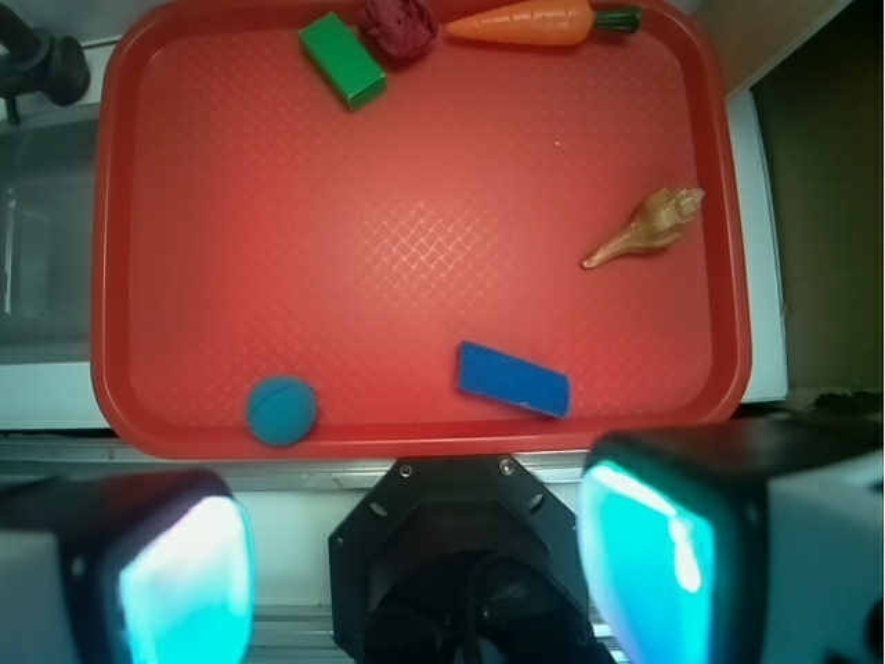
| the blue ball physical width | 0.043 m |
